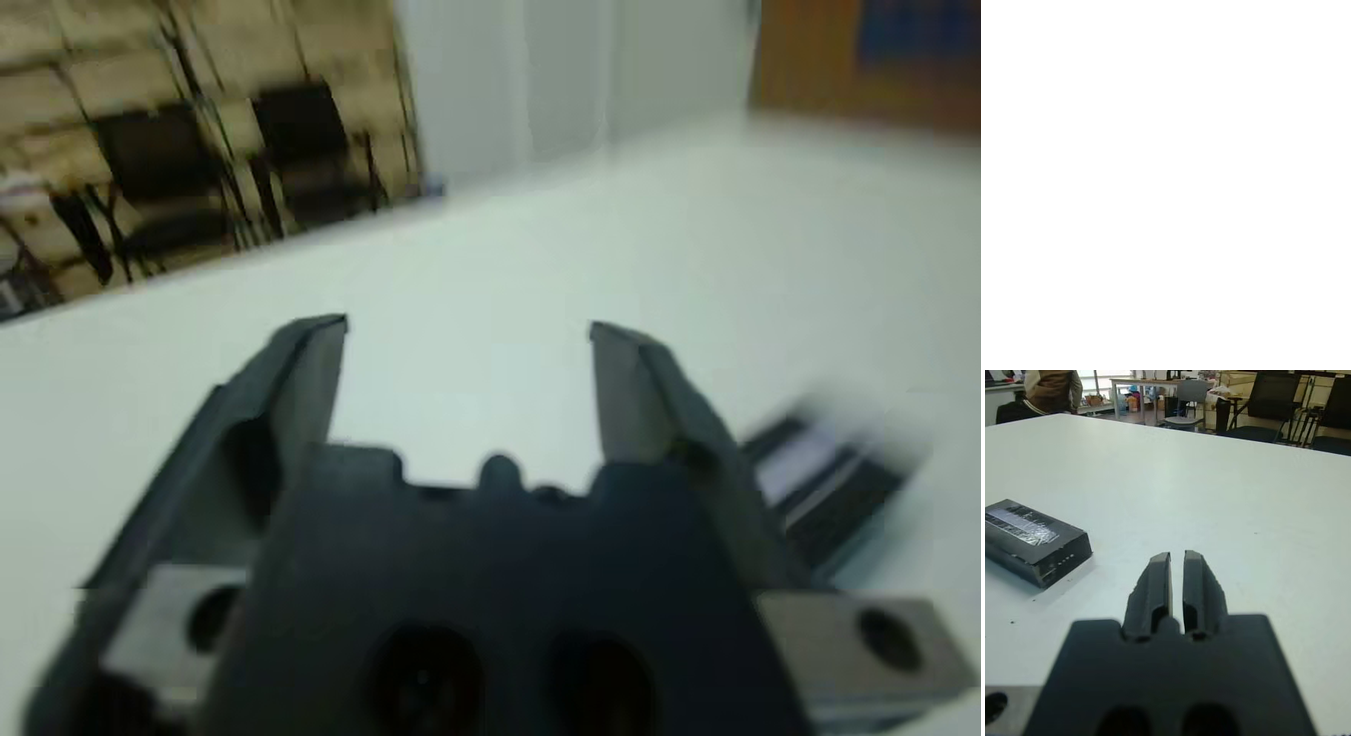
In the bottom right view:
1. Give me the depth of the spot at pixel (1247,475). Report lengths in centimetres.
43.6
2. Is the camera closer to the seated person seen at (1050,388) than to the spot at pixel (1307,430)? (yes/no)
Yes.
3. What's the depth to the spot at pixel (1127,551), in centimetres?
23.0
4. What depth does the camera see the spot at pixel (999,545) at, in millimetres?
191
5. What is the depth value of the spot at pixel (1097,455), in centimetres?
51.3
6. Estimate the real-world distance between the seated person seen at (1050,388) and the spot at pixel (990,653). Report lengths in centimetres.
245.4
